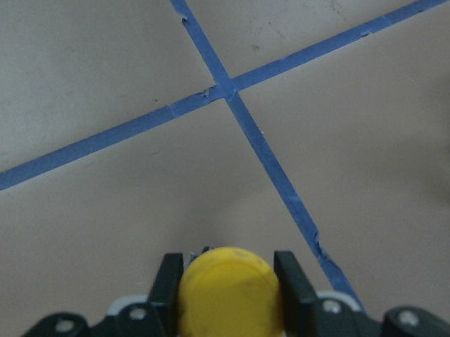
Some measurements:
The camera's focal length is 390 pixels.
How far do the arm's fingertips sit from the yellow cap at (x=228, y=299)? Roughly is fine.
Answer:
Something like 3 centimeters.
